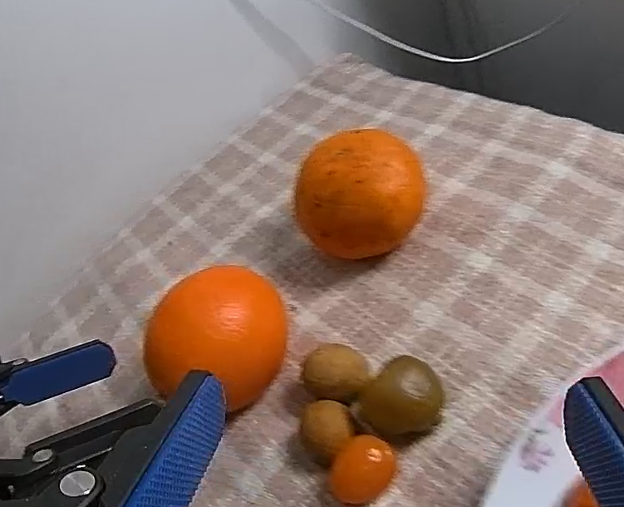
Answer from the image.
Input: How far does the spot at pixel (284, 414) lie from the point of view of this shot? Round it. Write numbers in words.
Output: Twenty-three centimetres.
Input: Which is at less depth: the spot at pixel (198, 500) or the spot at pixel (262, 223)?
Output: The spot at pixel (198, 500).
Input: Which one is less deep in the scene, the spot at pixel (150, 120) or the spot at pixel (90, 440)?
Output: The spot at pixel (90, 440).
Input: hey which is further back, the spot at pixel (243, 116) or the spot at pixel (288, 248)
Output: The spot at pixel (243, 116).
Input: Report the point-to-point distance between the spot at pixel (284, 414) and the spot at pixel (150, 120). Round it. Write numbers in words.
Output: Twenty-six centimetres.
